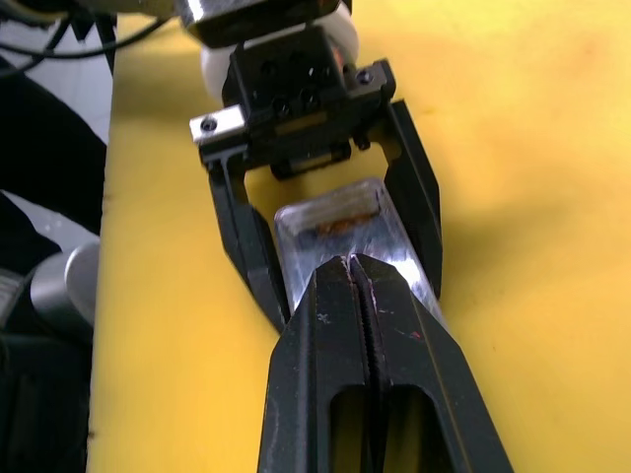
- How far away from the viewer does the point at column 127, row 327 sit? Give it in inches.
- From where the picture was taken, the point at column 127, row 327 is about 5.9 in away.
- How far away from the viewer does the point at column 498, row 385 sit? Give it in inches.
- From where the picture was taken, the point at column 498, row 385 is about 4.5 in away.
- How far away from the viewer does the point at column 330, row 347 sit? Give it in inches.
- From where the picture was taken, the point at column 330, row 347 is about 2.4 in away.
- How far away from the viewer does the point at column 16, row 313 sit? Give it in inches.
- From where the picture was taken, the point at column 16, row 313 is about 10.5 in away.
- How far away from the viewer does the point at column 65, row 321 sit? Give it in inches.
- From where the picture was taken, the point at column 65, row 321 is about 11.5 in away.
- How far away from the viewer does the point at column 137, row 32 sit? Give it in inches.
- From where the picture was taken, the point at column 137, row 32 is about 9.8 in away.
